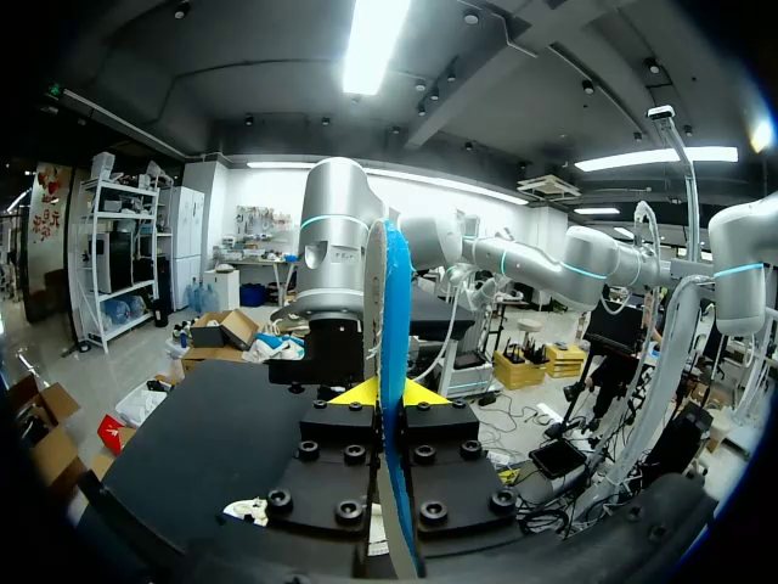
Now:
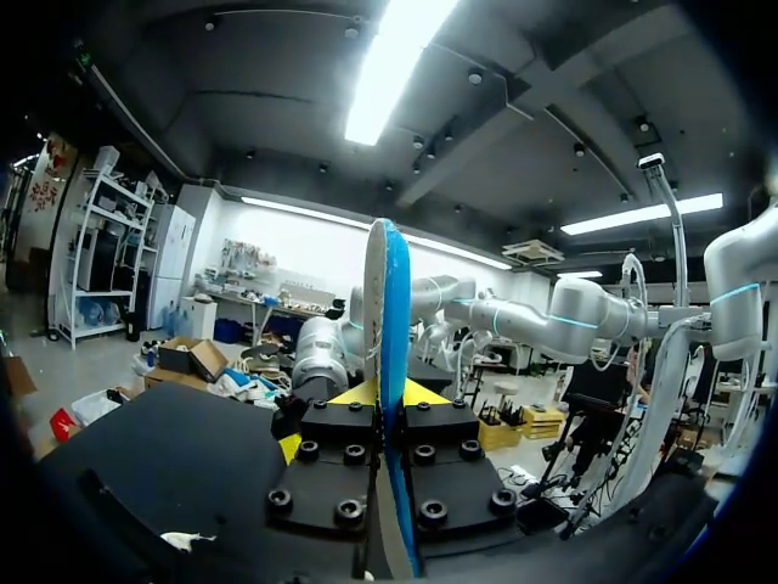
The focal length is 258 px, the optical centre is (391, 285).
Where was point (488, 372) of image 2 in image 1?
[511, 309]
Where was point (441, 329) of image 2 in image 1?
[461, 270]
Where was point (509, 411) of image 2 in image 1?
[533, 349]
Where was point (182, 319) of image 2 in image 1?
[207, 293]
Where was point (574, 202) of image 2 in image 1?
[587, 138]
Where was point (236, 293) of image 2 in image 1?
[256, 257]
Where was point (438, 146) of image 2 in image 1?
[441, 87]
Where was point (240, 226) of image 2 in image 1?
[250, 191]
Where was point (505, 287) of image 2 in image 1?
[523, 222]
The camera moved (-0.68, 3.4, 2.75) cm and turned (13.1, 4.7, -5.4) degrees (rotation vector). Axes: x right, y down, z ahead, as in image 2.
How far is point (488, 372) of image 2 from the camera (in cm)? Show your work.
Match in image 1: (511, 309)
Lens distortion: too large to triangulate
Depth by eye ≈ 499.4 cm
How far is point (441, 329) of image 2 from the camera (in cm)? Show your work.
Match in image 1: (461, 270)
Lens distortion: small
Without the rotation = (461, 270) rotated by (-13.1, -4.7, 5.4) degrees = (438, 335)
Parallax in y = 335 - 329 = 6 px, too small to triangulate
Depth by eye ≈ 148.0 cm
